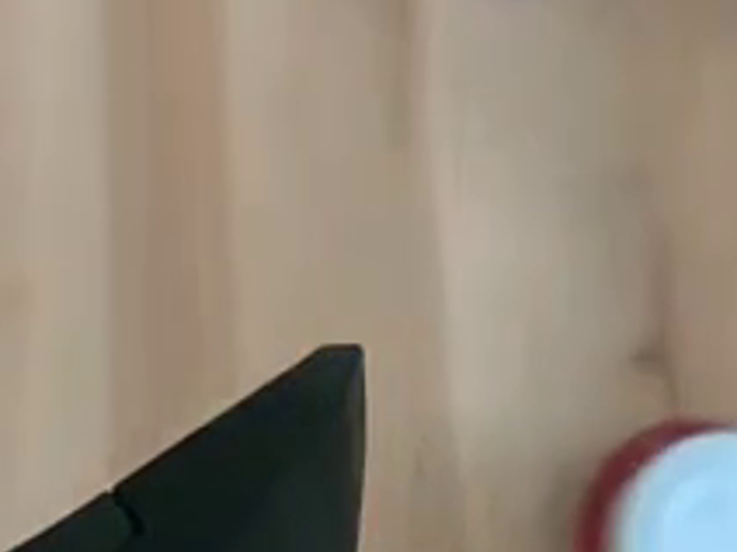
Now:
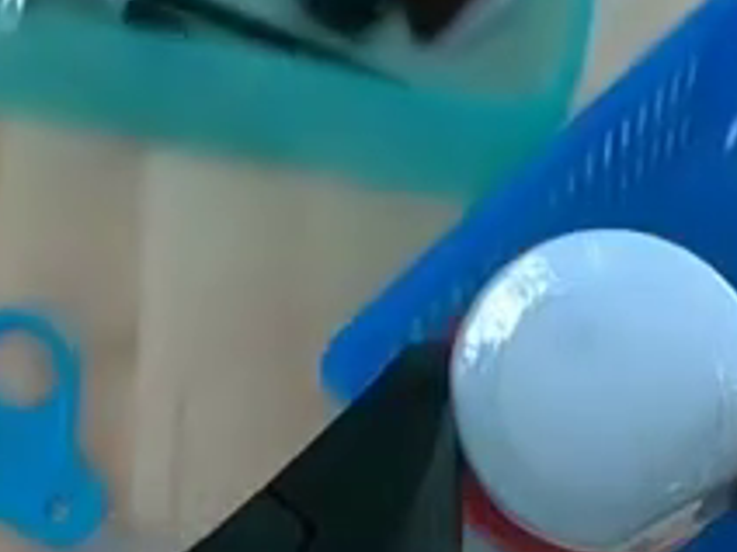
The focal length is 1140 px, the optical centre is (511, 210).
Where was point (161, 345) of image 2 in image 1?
out of view
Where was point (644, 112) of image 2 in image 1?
out of view
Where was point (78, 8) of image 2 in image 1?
out of view
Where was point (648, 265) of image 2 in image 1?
out of view
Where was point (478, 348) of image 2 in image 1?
moved
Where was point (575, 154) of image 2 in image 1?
out of view
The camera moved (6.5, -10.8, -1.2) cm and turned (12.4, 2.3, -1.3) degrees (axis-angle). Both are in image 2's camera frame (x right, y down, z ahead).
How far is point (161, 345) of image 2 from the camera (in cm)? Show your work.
In image 1: out of view, so can't triangulate
Estimated depth ≈ 30.8 cm
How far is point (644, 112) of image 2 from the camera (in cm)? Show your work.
In image 1: out of view, so can't triangulate
Estimated depth ≈ 29.8 cm
